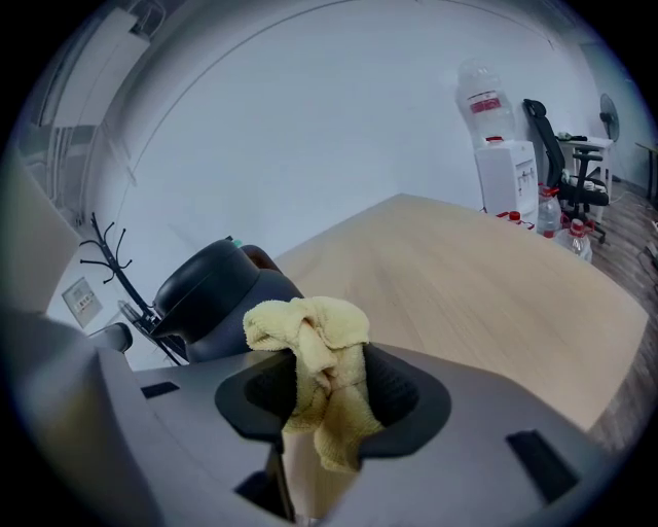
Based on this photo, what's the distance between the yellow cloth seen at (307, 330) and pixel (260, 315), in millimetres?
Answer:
30mm
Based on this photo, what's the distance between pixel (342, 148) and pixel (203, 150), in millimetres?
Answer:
958mm
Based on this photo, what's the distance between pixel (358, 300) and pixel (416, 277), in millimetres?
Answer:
127mm
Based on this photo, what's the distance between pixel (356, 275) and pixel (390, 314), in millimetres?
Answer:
166mm
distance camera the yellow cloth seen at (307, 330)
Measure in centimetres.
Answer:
8.6cm
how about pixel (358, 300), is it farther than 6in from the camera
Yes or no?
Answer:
yes
